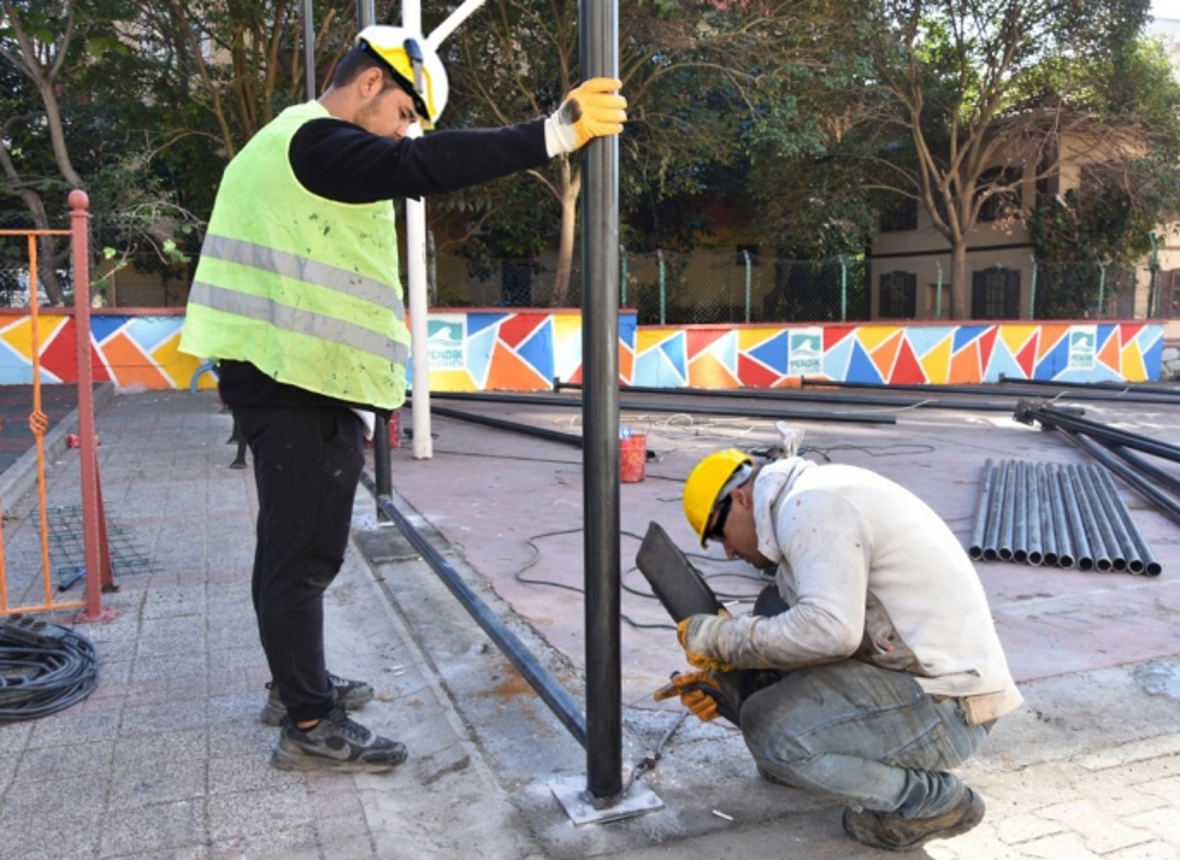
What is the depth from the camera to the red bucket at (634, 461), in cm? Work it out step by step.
Opposite edges: (633, 432), (633, 483)
Real span parallel to the image plane ≈ 40.0 cm
Apparent span = 483 - 432 = 51 px
Focal length ≈ 1000 px
Depth = focal length × real span / apparent span = 1000 × 40.0 / 51 = 784.3 cm
